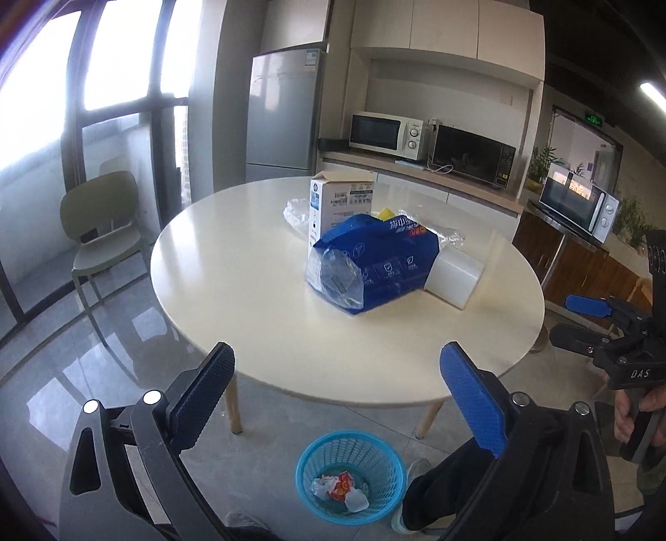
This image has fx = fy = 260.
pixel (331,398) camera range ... 19 cm.
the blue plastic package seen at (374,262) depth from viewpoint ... 29 cm.
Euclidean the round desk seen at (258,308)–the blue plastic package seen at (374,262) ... 14 cm.
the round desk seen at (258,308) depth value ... 26 cm.
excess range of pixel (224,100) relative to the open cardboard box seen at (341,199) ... 102 cm.
